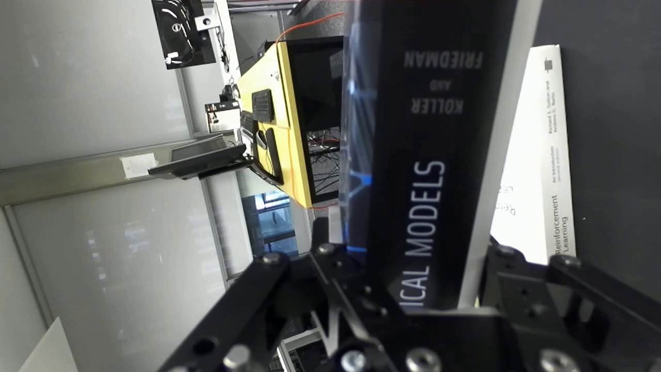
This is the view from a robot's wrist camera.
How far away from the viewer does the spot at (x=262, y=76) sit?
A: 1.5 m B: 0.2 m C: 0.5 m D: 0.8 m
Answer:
A
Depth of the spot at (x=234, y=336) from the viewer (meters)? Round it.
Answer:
0.1 m.
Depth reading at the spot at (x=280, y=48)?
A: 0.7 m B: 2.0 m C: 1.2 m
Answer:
C
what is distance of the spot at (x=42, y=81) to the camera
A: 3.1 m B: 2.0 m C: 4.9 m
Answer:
A
